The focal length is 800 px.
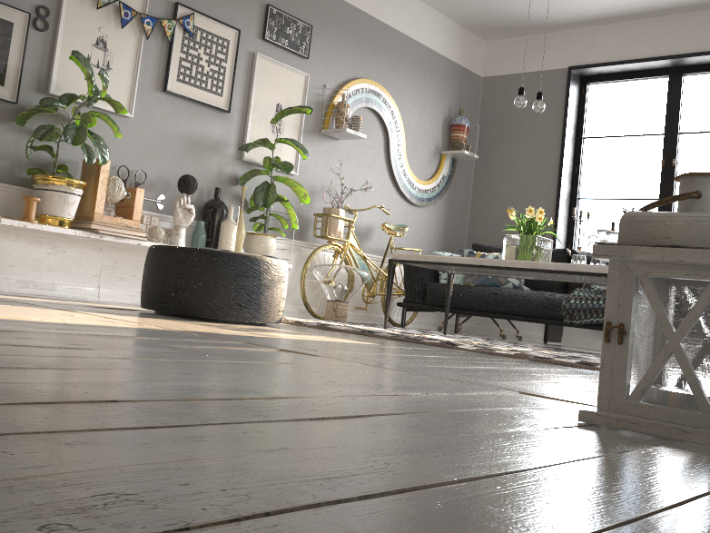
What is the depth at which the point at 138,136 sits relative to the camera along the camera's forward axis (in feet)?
16.6

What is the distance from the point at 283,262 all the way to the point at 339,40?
10.2 feet

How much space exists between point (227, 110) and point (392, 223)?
217cm

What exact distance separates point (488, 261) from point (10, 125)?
2.81m

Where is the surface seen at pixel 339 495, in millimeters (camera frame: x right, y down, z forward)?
(-14, 194, 693)

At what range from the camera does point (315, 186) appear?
6.39m

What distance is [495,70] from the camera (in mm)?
8186

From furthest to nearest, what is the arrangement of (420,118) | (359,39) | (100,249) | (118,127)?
(420,118), (359,39), (100,249), (118,127)

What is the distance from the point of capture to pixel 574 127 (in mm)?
7737

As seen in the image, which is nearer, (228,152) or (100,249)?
(100,249)

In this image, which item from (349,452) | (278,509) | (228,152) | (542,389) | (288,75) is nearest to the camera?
(278,509)

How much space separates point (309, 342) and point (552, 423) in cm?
166

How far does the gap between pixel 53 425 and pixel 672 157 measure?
7.18 m

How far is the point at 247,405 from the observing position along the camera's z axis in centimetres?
118

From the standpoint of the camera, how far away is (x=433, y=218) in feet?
25.3

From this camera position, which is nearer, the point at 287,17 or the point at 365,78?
the point at 287,17

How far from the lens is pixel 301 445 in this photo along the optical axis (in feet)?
3.03

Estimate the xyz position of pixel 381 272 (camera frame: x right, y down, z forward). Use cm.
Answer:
(23, 5, 713)

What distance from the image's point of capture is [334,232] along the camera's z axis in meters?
6.23

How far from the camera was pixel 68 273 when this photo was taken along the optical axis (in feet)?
15.5

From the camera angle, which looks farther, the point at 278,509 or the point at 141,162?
the point at 141,162

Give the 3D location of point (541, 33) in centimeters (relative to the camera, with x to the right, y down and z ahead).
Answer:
(183, -229, 788)

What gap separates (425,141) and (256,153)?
2.23 metres
